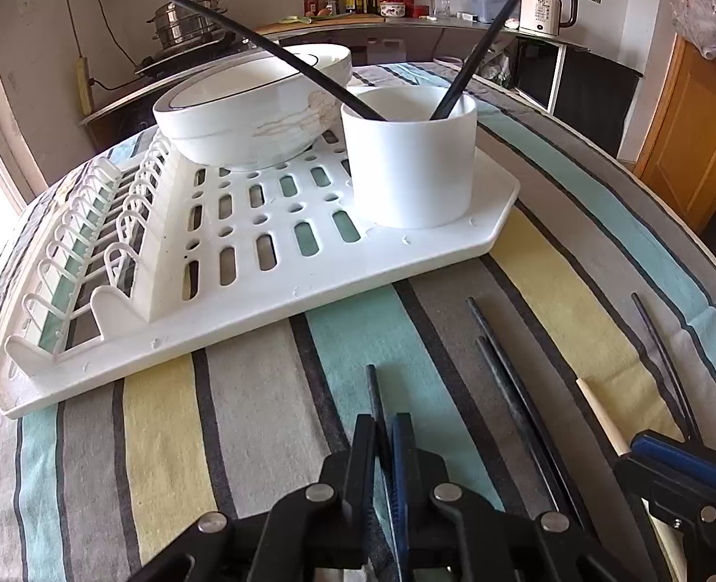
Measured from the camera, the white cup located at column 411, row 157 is 14.7 centimeters away.
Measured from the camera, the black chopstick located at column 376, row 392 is 13.4 centimeters away.
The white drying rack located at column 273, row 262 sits 17.9 centimeters from the camera.
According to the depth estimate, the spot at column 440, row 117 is 16.5 centimeters from the camera.
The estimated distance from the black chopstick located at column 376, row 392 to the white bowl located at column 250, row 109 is 17.5 centimeters.
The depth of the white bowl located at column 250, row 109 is 18.4 centimeters.
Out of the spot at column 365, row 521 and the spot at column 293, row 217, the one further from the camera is the spot at column 293, row 217.
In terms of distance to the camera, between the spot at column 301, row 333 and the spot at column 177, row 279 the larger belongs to the spot at column 177, row 279.
